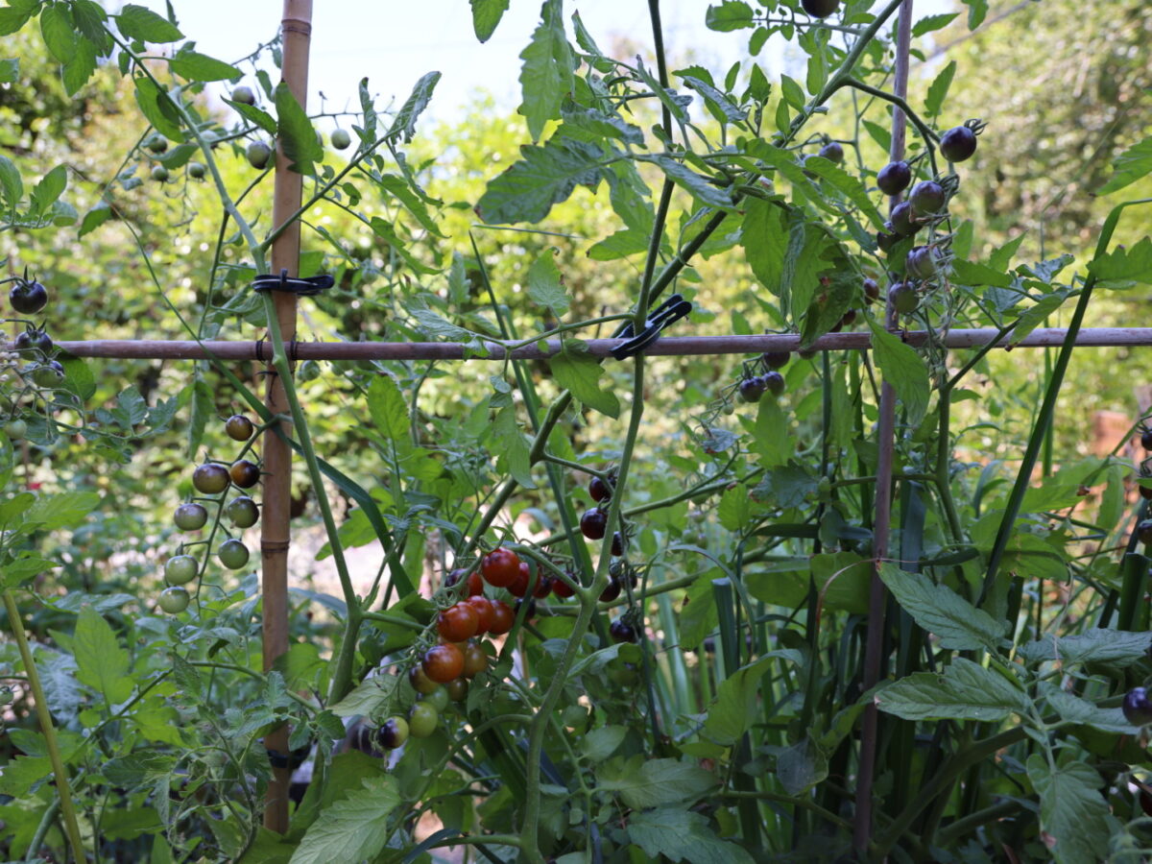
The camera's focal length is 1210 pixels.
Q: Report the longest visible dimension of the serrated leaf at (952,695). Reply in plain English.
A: The maximum extent of the serrated leaf at (952,695) is roughly 9.1 cm.
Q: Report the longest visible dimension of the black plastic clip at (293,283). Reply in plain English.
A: The maximum extent of the black plastic clip at (293,283) is roughly 6.1 cm.
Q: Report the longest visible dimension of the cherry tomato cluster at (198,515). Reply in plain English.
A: The maximum extent of the cherry tomato cluster at (198,515) is roughly 15.5 cm.
